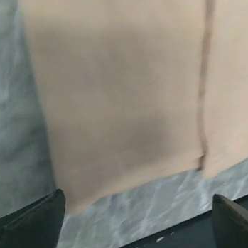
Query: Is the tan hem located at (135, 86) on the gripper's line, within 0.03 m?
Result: yes
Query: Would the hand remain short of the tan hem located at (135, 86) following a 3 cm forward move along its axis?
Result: yes
